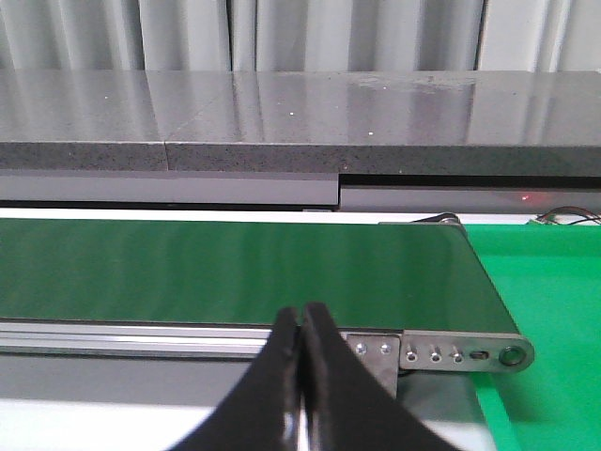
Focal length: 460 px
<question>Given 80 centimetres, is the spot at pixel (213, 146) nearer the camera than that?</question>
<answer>Yes.</answer>
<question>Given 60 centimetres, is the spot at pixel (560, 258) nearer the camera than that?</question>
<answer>Yes.</answer>
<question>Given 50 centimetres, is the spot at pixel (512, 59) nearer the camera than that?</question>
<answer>No.</answer>
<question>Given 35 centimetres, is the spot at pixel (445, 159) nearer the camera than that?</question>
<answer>No.</answer>
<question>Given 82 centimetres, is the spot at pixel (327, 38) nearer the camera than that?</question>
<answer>No.</answer>
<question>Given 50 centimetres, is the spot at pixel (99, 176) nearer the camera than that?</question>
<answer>No.</answer>
